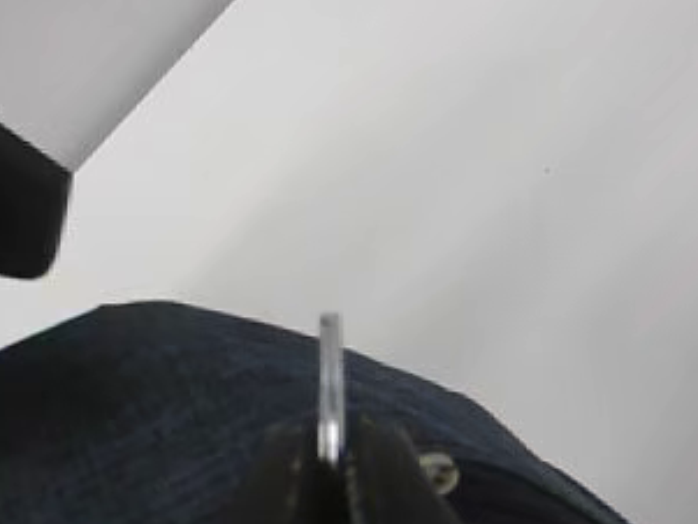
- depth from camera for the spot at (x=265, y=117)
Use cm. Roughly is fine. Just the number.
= 68
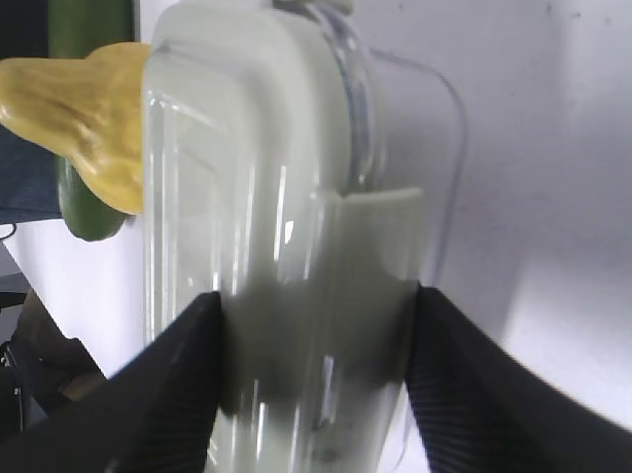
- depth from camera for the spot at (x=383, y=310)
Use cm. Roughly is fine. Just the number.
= 10
